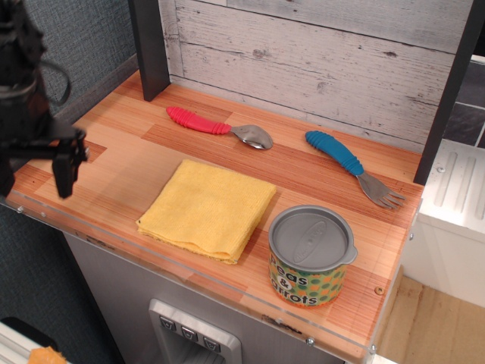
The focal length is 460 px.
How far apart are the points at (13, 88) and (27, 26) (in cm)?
4.7
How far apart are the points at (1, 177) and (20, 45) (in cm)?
13.1
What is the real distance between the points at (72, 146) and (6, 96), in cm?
7.0
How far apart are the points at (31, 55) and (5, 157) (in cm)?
9.9
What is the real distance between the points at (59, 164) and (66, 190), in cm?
3.1
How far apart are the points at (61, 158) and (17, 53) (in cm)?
9.0
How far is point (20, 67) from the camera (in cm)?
34.1
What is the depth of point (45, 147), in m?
0.394
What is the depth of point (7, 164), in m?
0.413
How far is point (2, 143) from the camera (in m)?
0.394
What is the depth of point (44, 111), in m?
0.393
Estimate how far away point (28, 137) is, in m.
0.372
